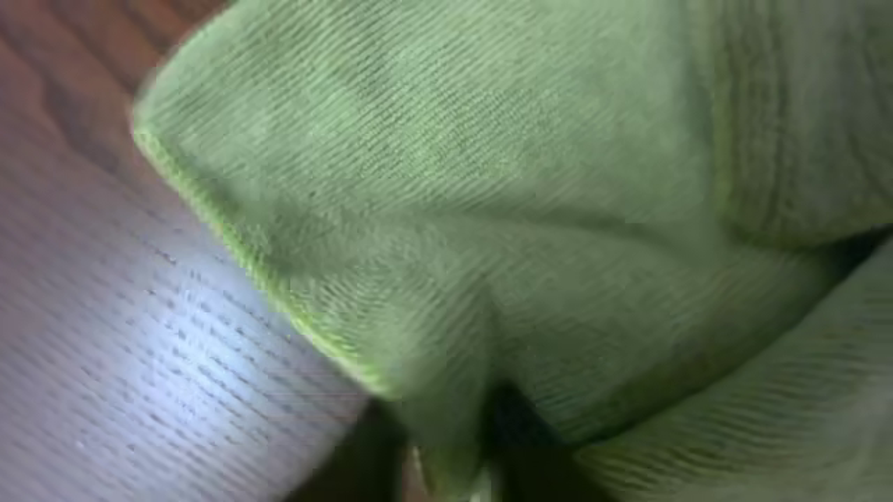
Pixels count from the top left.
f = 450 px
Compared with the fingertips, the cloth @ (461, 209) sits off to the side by 0.5 centimetres to the right.
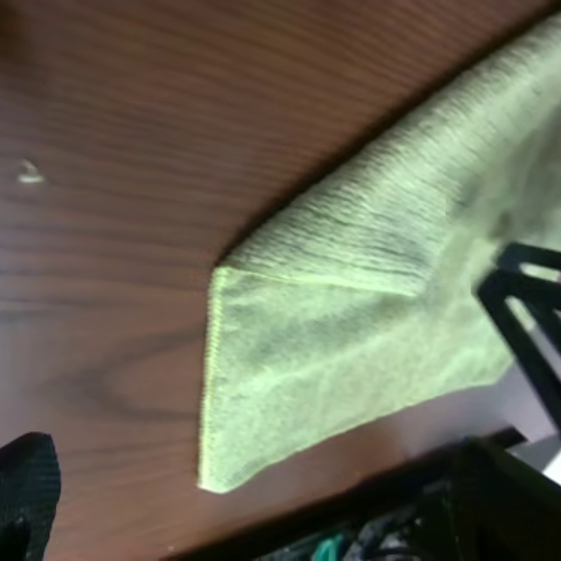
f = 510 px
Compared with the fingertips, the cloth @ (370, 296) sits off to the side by 6.3 centimetres to the right.
